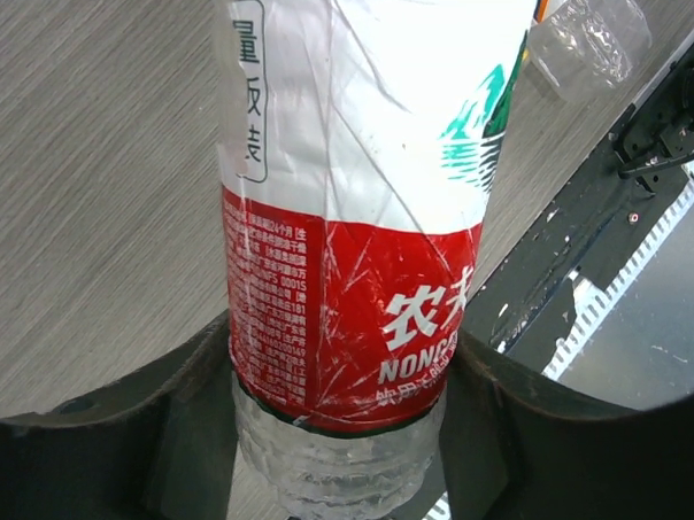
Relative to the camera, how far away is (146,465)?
6.6cm

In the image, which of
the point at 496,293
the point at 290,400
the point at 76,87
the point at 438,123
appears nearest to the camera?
the point at 438,123

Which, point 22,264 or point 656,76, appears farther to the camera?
point 656,76

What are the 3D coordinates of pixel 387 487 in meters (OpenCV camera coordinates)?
(0.010, 0.053, 0.105)

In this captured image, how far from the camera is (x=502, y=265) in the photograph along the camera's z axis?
1.258 ft

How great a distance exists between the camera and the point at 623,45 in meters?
0.313

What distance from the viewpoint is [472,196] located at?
80mm

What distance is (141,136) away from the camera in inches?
11.19

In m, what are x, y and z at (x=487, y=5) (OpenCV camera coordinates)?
(0.020, -0.037, 0.064)

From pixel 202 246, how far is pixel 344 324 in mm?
240

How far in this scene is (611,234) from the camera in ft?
1.363

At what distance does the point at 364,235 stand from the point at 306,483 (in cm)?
6.3

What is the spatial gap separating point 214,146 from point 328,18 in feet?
0.826

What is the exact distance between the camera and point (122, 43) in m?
0.274

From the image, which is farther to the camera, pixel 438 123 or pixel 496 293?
pixel 496 293

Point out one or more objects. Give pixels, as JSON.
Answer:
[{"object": "water bottle", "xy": [347, 249]}]

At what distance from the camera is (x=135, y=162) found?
0.285 metres

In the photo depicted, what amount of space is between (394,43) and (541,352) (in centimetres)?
40.0
